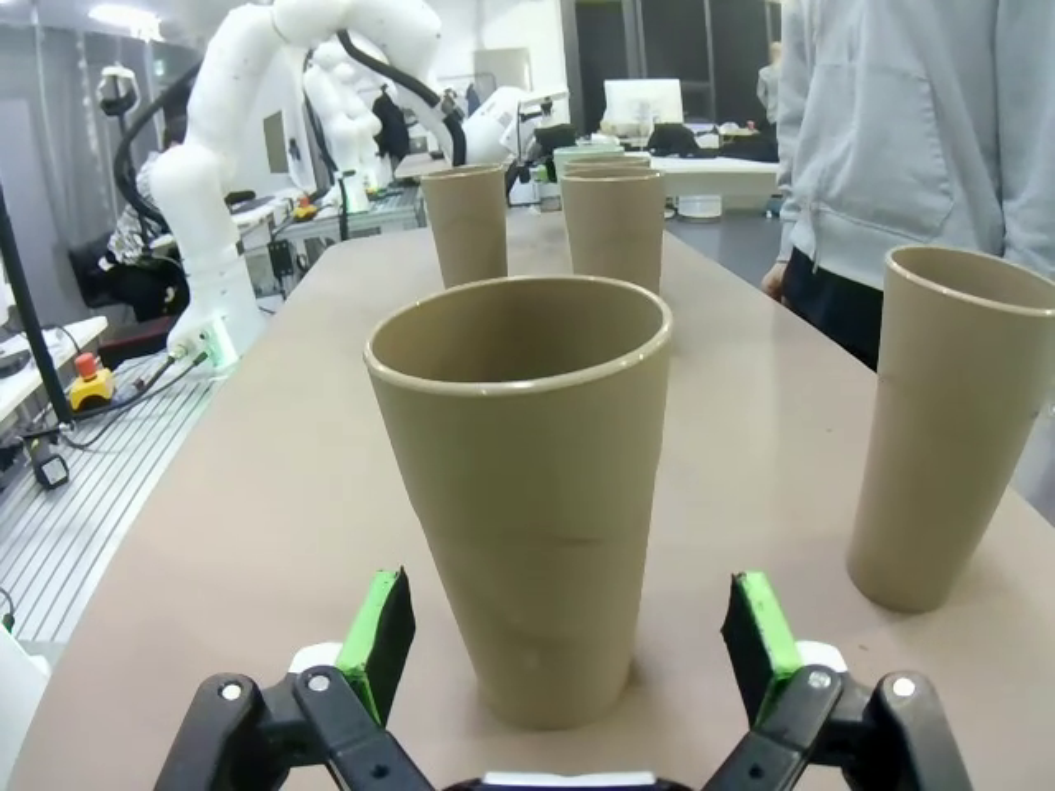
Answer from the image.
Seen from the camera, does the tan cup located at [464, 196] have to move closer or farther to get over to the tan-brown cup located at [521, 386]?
closer
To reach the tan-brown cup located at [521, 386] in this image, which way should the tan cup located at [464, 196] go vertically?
down
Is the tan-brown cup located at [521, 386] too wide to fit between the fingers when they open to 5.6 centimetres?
Yes.
